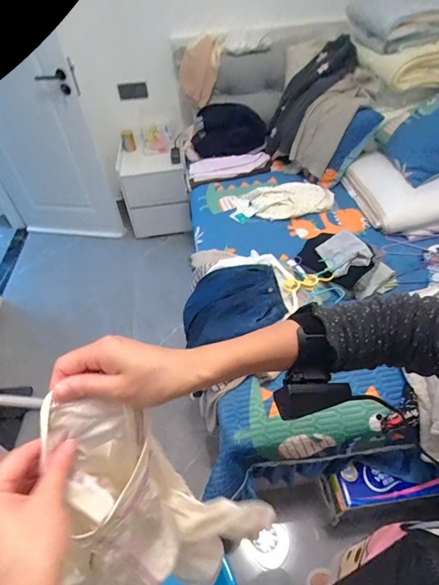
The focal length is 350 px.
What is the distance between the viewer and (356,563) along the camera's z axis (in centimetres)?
57.1

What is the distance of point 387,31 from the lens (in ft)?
4.20

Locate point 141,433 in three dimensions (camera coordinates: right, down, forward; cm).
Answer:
(-7.0, 12.7, 31.7)

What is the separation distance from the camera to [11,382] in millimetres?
1667

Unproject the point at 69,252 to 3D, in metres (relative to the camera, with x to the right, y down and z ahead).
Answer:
(-0.875, -0.231, 2.047)

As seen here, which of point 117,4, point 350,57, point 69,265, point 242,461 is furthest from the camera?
point 69,265

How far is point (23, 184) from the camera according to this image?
2071mm

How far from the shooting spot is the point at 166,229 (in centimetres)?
209.4

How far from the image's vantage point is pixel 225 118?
166.0 cm

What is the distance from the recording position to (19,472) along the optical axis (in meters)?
0.26

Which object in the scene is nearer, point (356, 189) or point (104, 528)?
point (104, 528)

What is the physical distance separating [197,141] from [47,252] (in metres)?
1.09

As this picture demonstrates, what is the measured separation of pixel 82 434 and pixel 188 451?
1223 mm

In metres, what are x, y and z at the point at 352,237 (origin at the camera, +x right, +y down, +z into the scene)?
(0.418, -0.174, 1.104)

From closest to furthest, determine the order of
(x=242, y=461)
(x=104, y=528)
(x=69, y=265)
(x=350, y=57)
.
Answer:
1. (x=104, y=528)
2. (x=242, y=461)
3. (x=350, y=57)
4. (x=69, y=265)

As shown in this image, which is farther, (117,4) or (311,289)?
(117,4)

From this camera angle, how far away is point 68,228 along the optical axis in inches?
89.09

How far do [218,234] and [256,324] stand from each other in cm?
55.0

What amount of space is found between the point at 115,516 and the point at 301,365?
8.53 inches

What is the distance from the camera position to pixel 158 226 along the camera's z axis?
2.08 metres

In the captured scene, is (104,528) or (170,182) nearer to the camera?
(104,528)

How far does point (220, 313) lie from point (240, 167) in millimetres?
882

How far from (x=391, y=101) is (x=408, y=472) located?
4.374 feet
